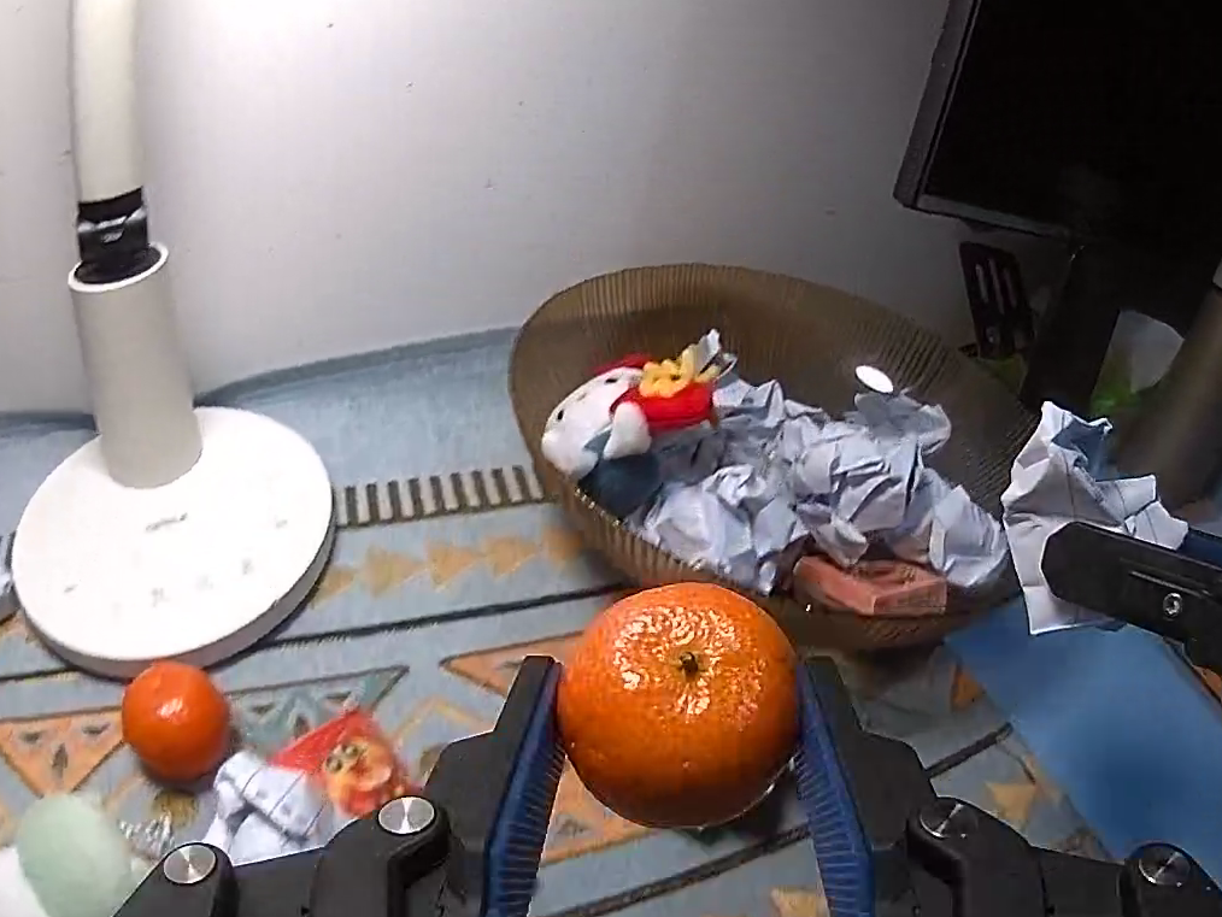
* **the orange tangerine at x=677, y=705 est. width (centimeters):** 3
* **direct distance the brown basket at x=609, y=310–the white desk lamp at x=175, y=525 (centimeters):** 25
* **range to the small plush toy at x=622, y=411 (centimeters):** 26
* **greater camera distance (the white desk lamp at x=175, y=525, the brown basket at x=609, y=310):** brown basket
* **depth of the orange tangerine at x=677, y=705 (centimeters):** 10
